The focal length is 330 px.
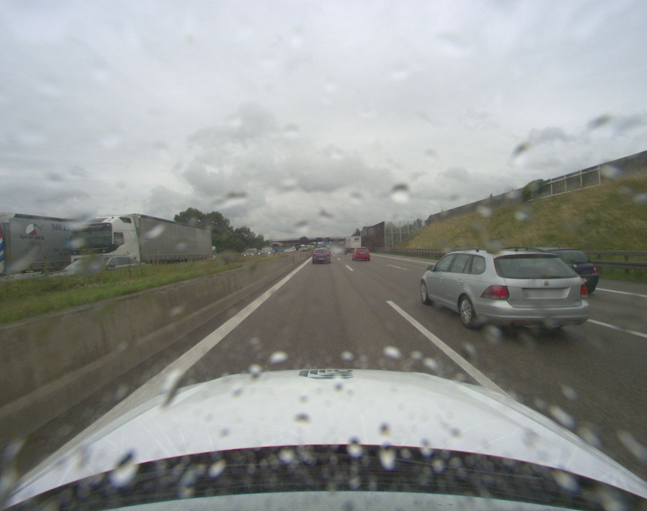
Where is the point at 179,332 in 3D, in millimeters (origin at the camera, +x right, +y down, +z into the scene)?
(-2469, 1299, 5680)

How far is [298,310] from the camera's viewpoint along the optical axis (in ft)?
26.6

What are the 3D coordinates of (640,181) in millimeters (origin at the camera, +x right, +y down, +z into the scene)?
(22918, -5323, 23775)

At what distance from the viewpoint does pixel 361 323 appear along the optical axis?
21.6ft

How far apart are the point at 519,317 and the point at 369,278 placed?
36.3 feet

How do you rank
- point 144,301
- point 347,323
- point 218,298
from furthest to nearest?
point 218,298 > point 347,323 > point 144,301

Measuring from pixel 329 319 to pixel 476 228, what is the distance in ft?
140

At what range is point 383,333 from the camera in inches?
230

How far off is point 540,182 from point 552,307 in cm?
4016

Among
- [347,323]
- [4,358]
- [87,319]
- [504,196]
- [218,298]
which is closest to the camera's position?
[4,358]

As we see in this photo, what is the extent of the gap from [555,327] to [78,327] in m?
5.50

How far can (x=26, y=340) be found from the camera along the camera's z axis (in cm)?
295

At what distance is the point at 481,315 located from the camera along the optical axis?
220 inches

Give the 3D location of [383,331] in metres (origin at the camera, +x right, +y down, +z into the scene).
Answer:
(1.06, 1.33, 5.88)

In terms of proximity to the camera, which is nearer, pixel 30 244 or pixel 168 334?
pixel 168 334

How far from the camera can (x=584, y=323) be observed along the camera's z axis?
408 cm

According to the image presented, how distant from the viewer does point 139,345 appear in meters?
4.47

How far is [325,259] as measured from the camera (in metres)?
29.0

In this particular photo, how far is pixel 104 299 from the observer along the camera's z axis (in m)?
4.19

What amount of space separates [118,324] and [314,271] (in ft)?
54.3

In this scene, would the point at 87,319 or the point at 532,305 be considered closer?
the point at 87,319

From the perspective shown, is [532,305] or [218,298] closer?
[532,305]

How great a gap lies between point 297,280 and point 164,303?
32.6 ft
